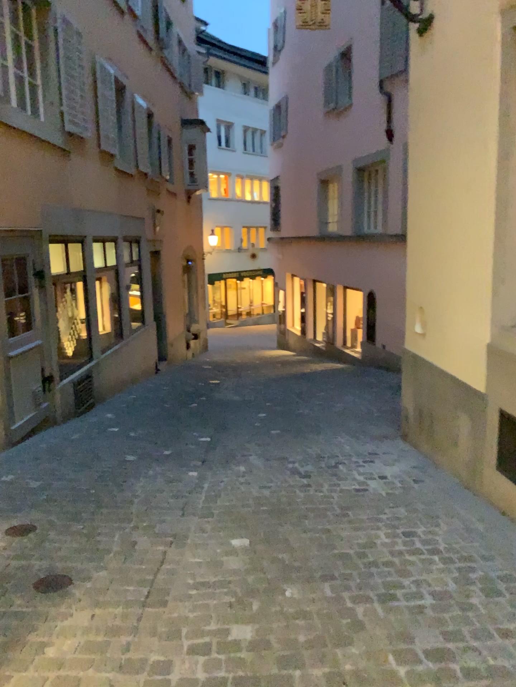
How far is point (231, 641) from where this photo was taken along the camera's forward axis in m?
2.23

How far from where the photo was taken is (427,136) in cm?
445

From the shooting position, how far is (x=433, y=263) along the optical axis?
14.7ft

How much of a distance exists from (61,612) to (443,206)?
355cm

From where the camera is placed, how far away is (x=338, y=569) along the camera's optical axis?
2799 mm

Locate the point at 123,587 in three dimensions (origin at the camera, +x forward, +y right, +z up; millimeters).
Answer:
(2703, -635, -1202)

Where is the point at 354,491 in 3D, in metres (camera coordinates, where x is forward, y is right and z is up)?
(3.91, 0.67, -1.07)

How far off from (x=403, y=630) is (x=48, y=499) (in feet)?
8.46

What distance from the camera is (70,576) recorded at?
281 cm

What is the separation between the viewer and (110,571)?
2865mm

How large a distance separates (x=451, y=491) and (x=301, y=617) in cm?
186

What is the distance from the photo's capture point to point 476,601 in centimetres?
246

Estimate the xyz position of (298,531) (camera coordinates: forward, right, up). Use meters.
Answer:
(3.28, 0.24, -1.13)

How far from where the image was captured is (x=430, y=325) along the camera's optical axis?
4582mm

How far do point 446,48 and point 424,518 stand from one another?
10.5 feet

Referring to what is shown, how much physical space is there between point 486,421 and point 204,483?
2025mm

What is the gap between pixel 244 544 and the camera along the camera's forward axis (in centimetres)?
314
